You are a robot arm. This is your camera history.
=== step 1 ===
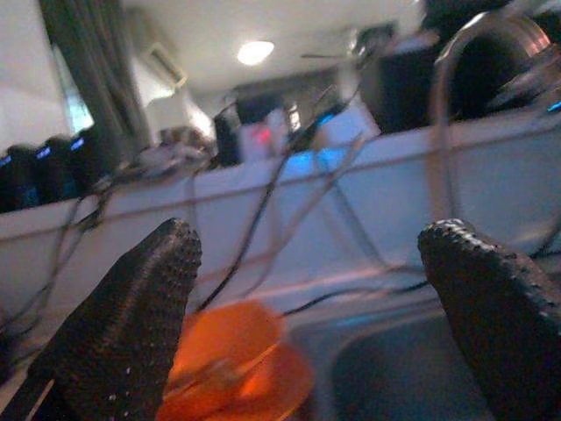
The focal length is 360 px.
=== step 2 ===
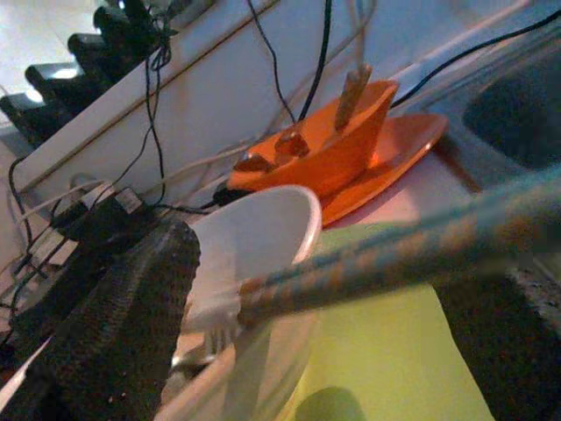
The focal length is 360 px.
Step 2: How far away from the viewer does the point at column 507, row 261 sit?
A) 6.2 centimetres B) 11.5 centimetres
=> A
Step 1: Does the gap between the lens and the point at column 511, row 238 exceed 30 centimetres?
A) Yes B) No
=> A
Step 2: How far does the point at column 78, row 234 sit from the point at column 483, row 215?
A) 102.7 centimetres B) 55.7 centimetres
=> B
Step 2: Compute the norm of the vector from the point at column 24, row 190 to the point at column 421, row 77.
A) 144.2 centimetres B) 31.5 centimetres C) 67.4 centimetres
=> C
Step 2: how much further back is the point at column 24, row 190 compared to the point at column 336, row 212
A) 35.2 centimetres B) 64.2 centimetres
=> A
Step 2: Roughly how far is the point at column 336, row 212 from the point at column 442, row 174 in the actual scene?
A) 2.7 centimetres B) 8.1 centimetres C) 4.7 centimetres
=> B
